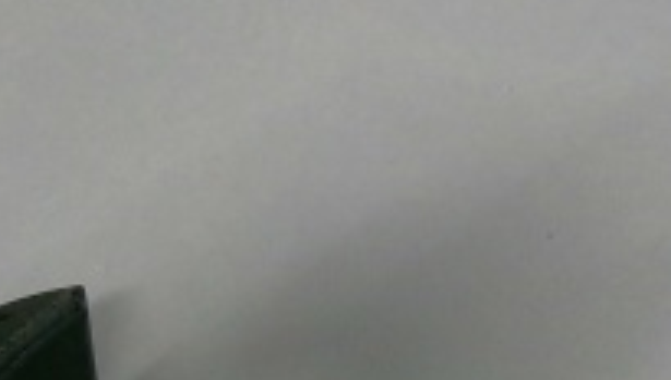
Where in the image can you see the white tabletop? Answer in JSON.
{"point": [374, 116]}
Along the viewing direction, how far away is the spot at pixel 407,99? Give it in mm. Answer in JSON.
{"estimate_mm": 144}
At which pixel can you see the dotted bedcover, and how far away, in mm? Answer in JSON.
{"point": null, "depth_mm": null}
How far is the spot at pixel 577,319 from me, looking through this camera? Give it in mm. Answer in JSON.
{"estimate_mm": 121}
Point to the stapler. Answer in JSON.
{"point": null}
